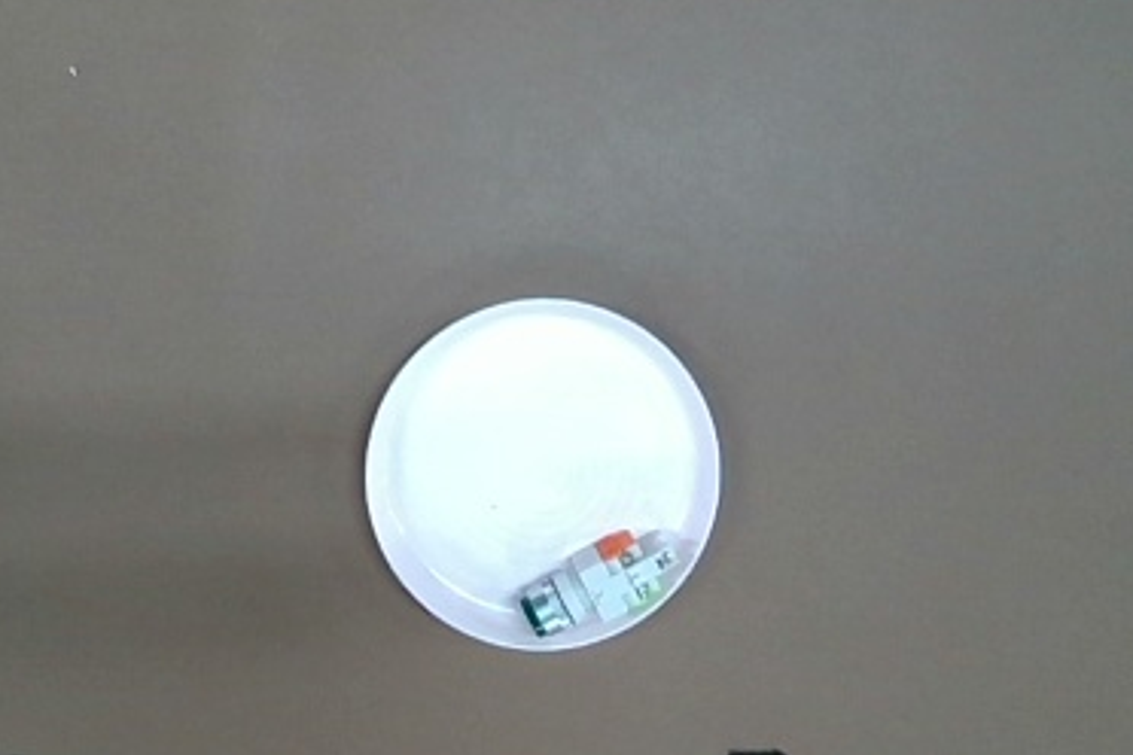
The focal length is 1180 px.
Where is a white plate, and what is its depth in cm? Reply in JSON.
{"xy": [543, 427], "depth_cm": 62.6}
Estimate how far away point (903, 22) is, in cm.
61.8
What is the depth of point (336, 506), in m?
0.631
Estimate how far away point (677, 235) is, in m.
0.623
